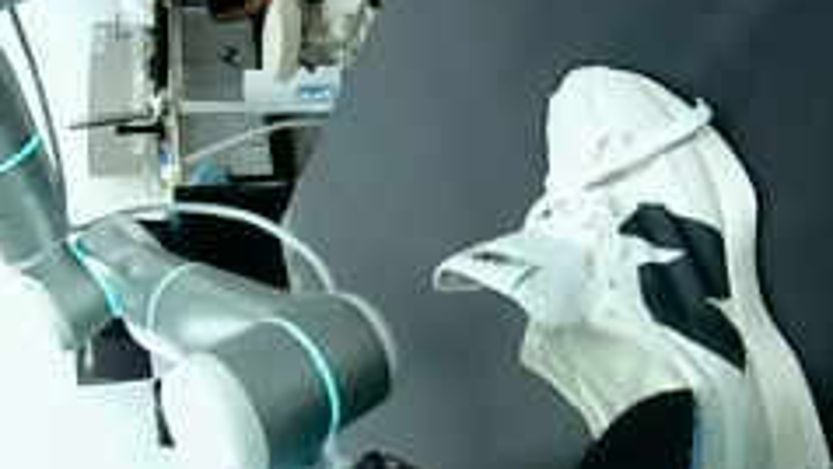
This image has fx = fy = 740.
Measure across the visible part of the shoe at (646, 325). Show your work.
Physical size ≈ 13.9 cm
Endpoints: (569, 402), (754, 221)
Size in pixels = sqrt((754 - 569)^2 + (402 - 221)^2) = 259 px
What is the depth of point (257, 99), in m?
2.975
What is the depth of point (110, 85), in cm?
340.9
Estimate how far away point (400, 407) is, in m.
0.861
